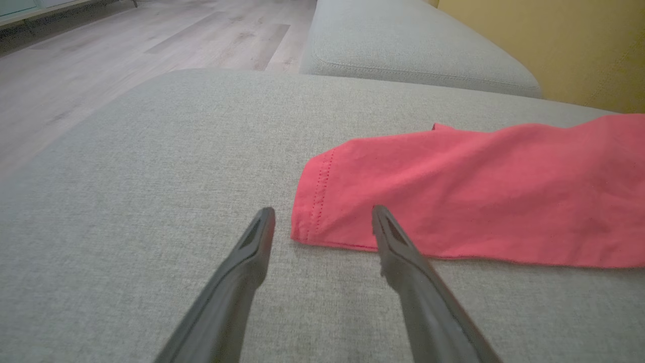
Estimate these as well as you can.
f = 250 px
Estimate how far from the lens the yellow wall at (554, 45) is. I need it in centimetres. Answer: Estimated at 55.6 cm.
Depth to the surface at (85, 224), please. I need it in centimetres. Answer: It's 15.6 cm away.
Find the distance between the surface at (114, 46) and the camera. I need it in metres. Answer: That's 1.413 m.
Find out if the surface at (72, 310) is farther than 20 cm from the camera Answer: nope
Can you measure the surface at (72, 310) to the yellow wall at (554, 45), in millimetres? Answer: They're about 912 mm apart.
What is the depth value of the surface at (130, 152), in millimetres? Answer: I'd estimate 207 mm.
